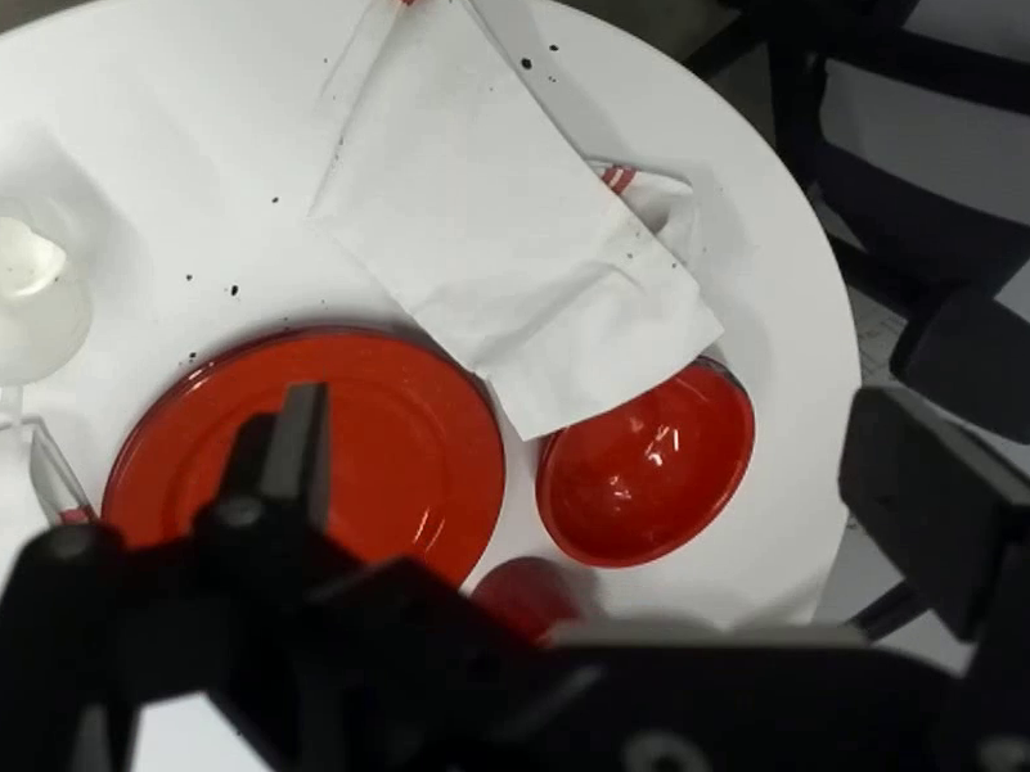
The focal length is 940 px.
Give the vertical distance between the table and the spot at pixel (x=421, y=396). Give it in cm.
2.4 cm

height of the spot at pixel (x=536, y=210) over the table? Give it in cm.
3.0 cm

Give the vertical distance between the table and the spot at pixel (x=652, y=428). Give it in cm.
2.2 cm

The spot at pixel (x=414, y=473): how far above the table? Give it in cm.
1.7 cm

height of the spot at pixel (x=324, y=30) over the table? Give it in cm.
0.0 cm

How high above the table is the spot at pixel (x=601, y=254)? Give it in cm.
3.8 cm

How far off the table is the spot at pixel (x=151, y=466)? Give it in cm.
2.5 cm

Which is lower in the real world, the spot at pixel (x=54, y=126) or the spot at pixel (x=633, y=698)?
The spot at pixel (x=54, y=126)

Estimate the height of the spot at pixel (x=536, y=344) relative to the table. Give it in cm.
5.4 cm

